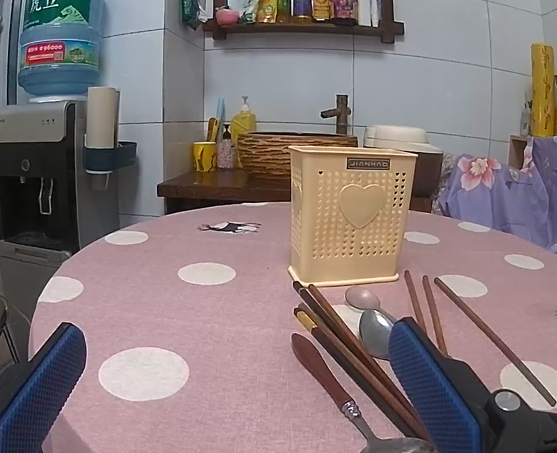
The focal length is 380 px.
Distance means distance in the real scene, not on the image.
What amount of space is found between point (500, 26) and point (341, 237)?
1.45 meters

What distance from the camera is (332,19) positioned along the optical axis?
3.988ft

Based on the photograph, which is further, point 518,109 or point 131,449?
point 518,109

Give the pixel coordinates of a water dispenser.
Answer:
(50, 171)

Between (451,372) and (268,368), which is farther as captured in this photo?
(268,368)

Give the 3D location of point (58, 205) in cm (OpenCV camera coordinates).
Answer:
(-59.4, -5.3, 89.8)

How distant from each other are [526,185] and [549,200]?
14.2 centimetres

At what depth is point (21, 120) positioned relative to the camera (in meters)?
0.82

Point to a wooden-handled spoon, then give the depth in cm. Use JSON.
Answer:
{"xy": [352, 412], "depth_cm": 22.7}

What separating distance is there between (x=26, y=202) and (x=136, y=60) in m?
0.55

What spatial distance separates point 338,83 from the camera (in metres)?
1.37

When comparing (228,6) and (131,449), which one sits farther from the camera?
(228,6)

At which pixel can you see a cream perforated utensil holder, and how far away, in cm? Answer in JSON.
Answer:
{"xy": [350, 221], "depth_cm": 41.6}

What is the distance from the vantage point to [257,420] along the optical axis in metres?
0.22

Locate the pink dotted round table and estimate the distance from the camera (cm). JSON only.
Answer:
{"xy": [173, 418], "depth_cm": 21.8}

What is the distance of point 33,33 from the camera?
0.79m

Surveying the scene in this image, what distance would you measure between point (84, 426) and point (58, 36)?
3.331 ft

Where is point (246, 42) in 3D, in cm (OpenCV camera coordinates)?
(-11.3, -72.2, 136.0)

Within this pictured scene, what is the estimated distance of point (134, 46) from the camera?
3.344 ft

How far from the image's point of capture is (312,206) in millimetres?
402

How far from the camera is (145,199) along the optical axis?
1148 millimetres
